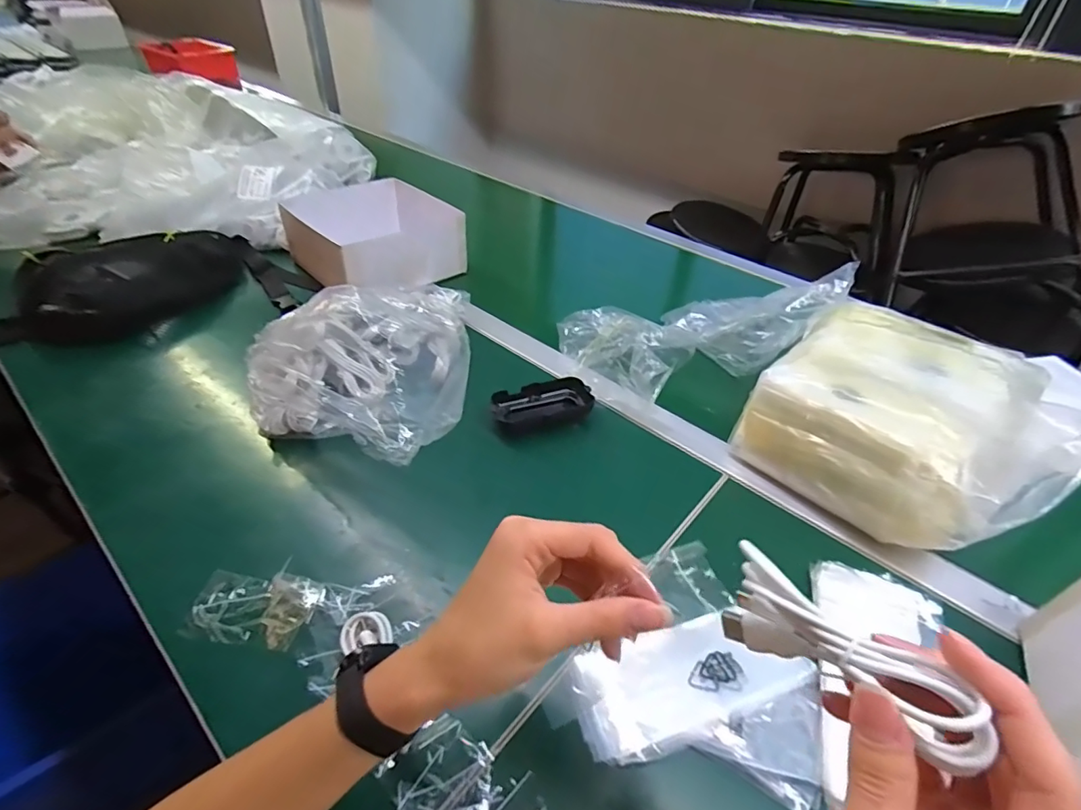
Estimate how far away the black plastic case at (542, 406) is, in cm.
58.5
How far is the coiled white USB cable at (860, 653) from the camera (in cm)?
19.9
